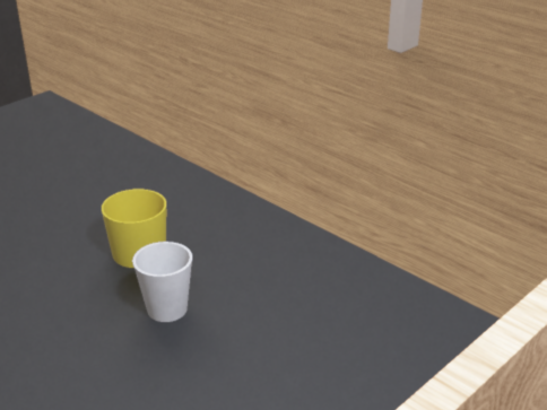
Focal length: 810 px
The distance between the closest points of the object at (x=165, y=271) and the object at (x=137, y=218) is 5.8 cm.
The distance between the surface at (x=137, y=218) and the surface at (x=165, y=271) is 14.9 cm.
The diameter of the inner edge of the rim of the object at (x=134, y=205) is 8.3 cm.
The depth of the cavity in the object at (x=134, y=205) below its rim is 7.0 cm.
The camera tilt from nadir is 58 deg.
